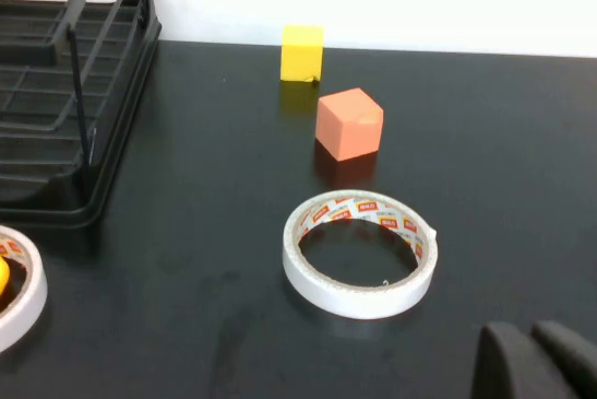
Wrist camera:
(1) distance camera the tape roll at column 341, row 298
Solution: About 37.6 centimetres from the camera.
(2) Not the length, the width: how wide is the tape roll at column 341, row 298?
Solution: The tape roll at column 341, row 298: about 9.2 centimetres.
